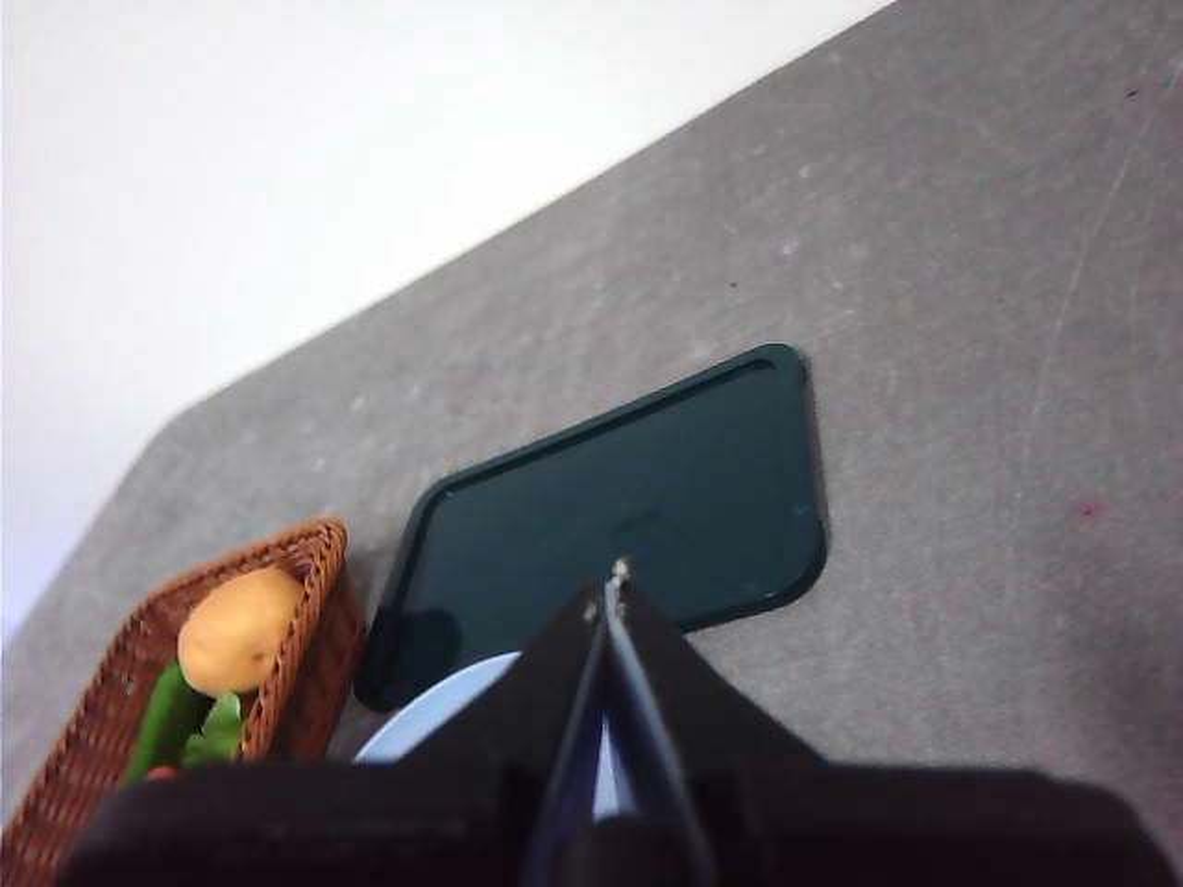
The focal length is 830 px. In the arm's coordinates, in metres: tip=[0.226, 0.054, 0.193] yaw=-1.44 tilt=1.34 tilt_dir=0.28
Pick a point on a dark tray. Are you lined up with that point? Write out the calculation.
Dark tray: pixel (610, 499)
Going straight down, the gripper lands: below the image
Offset right in the image ≈ -0.094 m
Offset up in the image ≈ 0.247 m
Image right, in the arm's axes = (cos(yaw), sin(yaw)) = (cos(-1.44), sin(-1.44)) = (0.130, -0.991)
Image up, in the arm's axes = (-sin(yaw), cos(yaw)) = (0.991, 0.130)
Move = offset right × image right + offset up × image up = -0.094 × (0.130, -0.991) + 0.247 × (0.991, 0.130) = (0.233, 0.125) m
Target = tip + move = (0.226, 0.054) + (0.233, 0.125) = (0.459, 0.179) m
Distance to move = √(0.233² + 0.125²) = 0.264 m
Lined up (within 0.02 m)? 0.264 ≥ 0.02, so no
